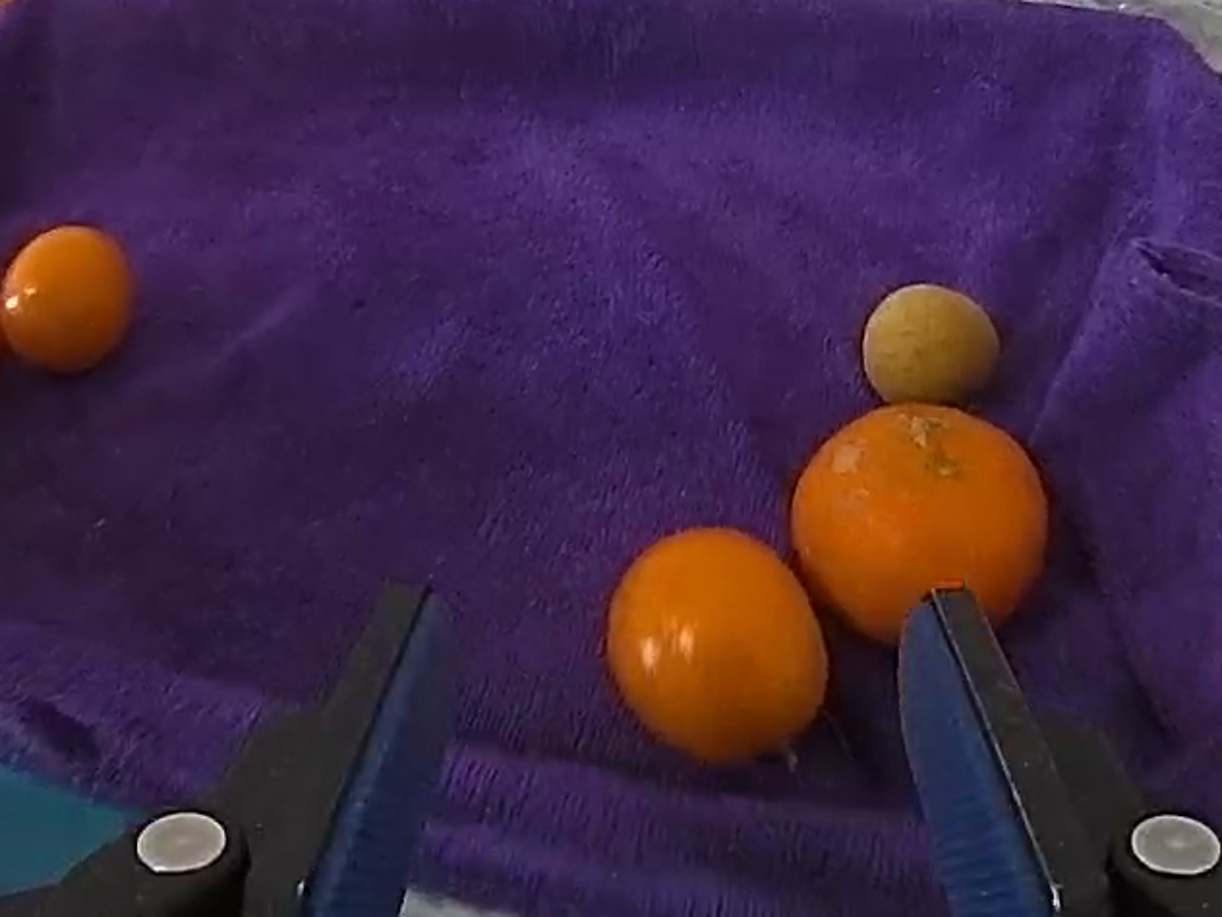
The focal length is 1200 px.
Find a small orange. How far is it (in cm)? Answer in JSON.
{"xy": [716, 643], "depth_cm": 16.5}
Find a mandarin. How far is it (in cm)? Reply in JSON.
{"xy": [921, 517], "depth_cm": 17.4}
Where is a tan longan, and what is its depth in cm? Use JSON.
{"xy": [925, 345], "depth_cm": 21.4}
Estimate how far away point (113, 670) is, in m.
0.157
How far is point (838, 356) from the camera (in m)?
0.234
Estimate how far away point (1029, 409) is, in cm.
21.8
